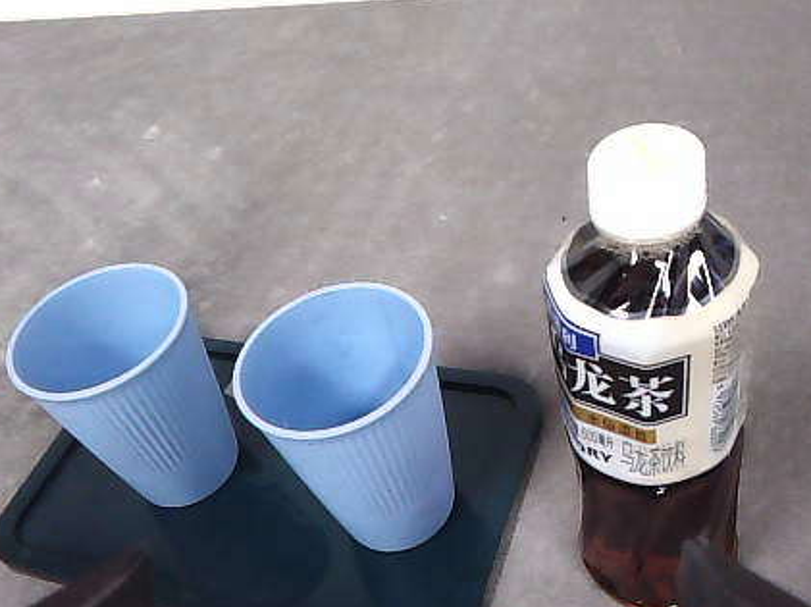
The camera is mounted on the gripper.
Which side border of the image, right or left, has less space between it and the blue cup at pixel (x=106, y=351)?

left

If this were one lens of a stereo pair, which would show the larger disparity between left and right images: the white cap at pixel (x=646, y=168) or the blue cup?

the white cap

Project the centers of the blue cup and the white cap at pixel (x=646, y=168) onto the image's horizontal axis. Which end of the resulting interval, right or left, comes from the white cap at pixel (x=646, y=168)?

right

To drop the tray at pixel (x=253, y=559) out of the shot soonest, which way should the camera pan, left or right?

right

